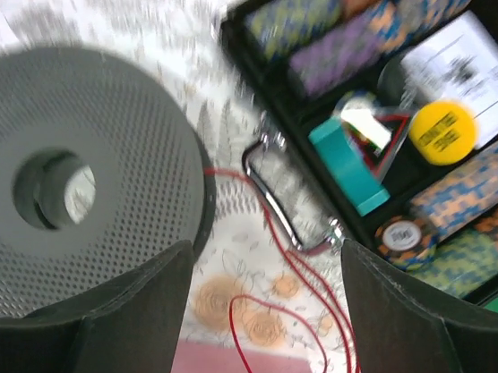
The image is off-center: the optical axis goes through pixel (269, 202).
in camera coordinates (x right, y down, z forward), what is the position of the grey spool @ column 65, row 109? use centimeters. -13.7, -6.2, 23.4
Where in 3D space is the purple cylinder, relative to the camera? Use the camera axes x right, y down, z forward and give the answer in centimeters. 3.9, -10.2, 26.1
